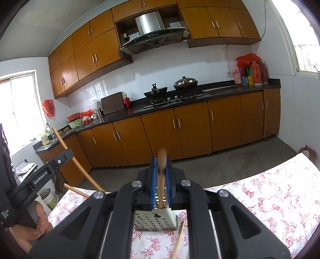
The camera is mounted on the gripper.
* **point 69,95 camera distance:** 6.6 feet
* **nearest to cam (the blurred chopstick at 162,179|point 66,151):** the blurred chopstick at 162,179
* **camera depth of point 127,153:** 5.2 feet
